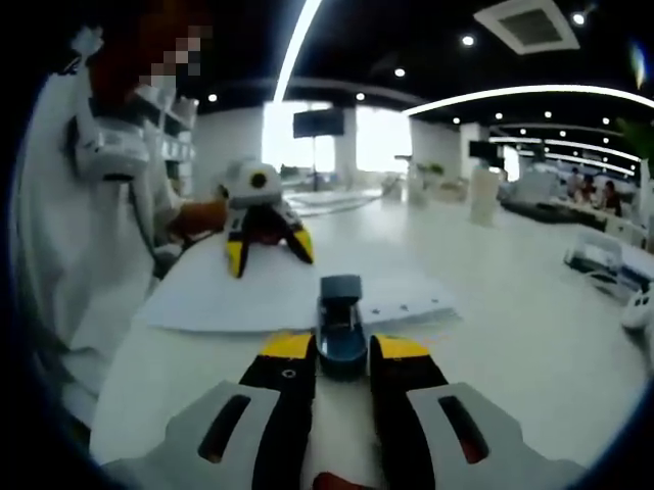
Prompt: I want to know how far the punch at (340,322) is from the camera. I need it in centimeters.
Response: around 11.9 cm

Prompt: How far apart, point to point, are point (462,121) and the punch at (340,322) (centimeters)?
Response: around 683.4 cm

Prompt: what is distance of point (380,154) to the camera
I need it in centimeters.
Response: around 481.8 cm

